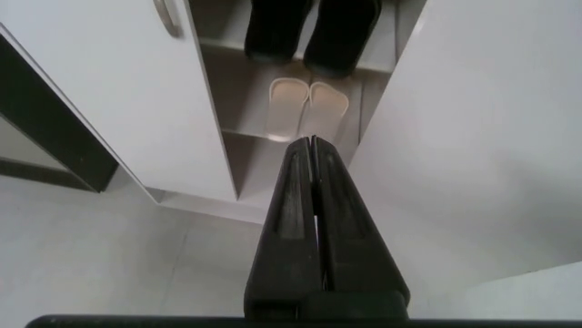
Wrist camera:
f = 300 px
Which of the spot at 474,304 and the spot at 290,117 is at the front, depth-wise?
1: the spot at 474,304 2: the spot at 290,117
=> 2
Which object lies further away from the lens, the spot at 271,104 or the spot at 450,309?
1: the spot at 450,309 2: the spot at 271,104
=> 1
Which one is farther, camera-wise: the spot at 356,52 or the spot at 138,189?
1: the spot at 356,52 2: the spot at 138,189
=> 2
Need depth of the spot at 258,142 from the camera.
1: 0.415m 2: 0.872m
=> 2
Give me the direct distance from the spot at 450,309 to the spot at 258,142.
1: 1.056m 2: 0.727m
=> 2
